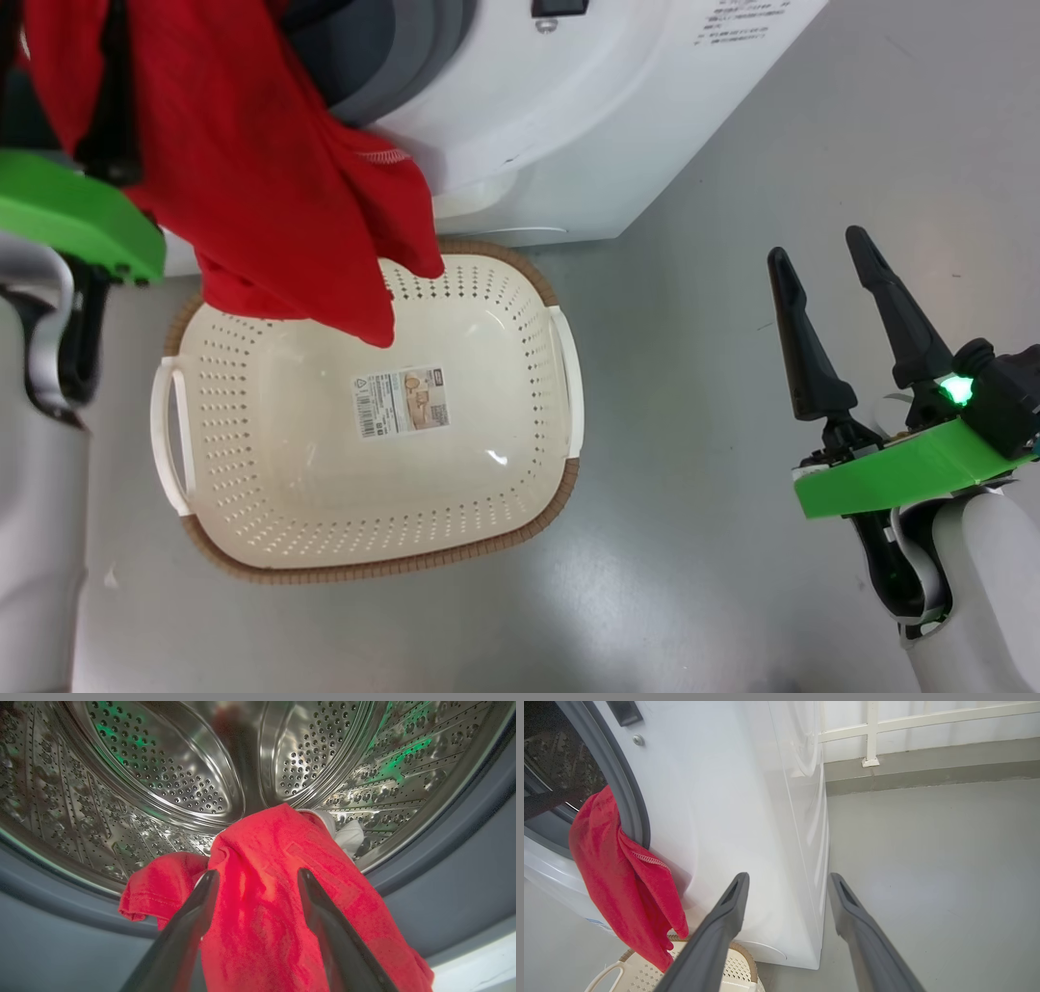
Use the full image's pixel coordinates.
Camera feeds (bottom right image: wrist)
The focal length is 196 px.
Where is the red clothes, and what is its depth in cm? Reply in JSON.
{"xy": [625, 883], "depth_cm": 24.5}
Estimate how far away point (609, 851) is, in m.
0.240
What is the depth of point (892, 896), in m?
0.507
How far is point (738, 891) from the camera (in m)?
0.090
